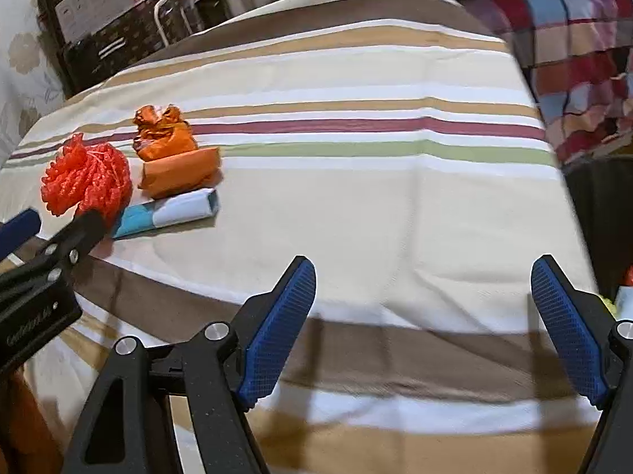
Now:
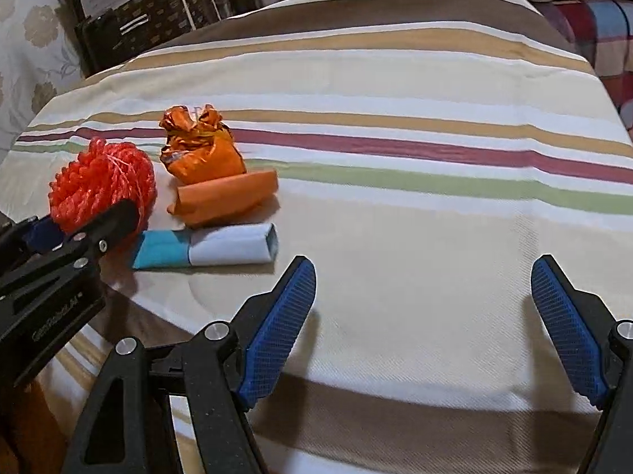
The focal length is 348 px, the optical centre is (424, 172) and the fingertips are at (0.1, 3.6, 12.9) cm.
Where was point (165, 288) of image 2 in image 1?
[134, 249]
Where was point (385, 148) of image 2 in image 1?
[311, 126]
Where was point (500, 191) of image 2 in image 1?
[397, 150]
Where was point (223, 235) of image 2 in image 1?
[177, 199]
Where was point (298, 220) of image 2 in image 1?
[239, 188]
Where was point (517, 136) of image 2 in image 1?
[418, 107]
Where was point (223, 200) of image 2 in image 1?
[177, 172]
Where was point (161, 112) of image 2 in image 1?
[134, 114]
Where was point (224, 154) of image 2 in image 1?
[182, 140]
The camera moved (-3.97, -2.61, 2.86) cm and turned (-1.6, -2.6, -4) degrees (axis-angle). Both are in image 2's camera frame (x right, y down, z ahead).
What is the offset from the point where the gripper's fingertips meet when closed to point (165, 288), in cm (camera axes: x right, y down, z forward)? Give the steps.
Match in image 1: (134, 249)
Lens distortion: too large to triangulate
Depth ≈ 12.6 cm
Right of the camera ≈ -12.6 cm
Down from the camera ≈ 5.6 cm
Offset = (right, down, depth) - fingertips = (-12.6, 5.6, 12.6) - (0.1, 3.6, 12.9) = (-12.7, 2.0, -0.3) cm
Would closing now pinch that exact spot? no
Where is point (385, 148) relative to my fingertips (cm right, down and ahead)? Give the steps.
Match in image 1: (311, 126)
Lens distortion: too large to triangulate
Depth ≈ 17.9 cm
Right of the camera = (x - centre x) · depth / focal length = (385 - 424) · 17.9 / 348 = -2.0 cm
Down from the camera = (y - centre y) · depth / focal length = (148 - 172) · 17.9 / 348 = -1.2 cm
Offset = (right, down, depth) - fingertips = (-2.0, -1.2, 17.9) - (0.1, 3.6, 12.9) = (-2.1, -4.8, 5.0) cm
Would closing now pinch that exact spot? no
